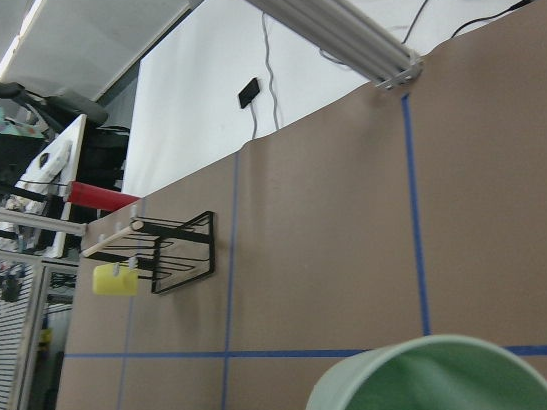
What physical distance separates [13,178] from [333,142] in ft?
6.497

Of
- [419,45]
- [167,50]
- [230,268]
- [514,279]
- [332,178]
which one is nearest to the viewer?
[514,279]

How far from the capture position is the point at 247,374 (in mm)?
793

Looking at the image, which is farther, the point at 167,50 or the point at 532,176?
the point at 167,50

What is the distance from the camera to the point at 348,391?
14.3 centimetres

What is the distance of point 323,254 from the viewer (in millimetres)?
723

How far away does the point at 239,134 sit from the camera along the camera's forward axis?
1.159m

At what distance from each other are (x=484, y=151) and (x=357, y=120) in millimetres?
218

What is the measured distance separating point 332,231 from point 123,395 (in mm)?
698

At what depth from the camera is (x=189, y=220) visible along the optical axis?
3.423 ft

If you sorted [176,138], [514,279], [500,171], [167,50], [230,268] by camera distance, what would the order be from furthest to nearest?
[167,50], [176,138], [230,268], [500,171], [514,279]

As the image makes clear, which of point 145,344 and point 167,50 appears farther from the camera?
point 167,50

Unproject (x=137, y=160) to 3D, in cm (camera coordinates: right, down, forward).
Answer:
(-46.8, -15.3, 158.4)

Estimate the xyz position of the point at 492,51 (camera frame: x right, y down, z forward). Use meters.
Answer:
(0.279, -0.196, 0.582)

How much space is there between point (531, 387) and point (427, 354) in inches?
1.51

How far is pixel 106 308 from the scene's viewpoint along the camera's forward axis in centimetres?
125.9

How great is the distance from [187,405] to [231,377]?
0.465 ft

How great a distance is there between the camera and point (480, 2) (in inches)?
28.80

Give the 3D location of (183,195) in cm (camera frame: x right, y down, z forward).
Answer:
(-21.3, -2.3, 109.0)

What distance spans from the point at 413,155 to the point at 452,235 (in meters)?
0.128

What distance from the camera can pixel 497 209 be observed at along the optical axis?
538mm

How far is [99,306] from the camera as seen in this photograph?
129.5cm

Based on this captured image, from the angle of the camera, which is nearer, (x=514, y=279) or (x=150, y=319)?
(x=514, y=279)
